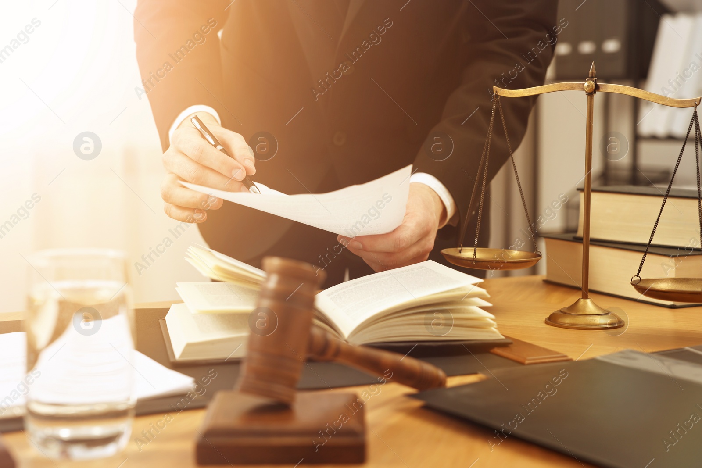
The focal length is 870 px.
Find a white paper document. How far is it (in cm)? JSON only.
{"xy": [333, 205], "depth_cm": 83.1}
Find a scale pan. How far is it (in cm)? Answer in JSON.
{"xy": [491, 258], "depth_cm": 92.9}
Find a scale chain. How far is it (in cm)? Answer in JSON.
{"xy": [519, 182], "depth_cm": 97.0}
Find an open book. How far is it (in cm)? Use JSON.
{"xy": [337, 308], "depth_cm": 78.5}
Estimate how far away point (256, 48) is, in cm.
128.9
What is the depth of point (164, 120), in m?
1.177
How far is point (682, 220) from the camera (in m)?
0.972
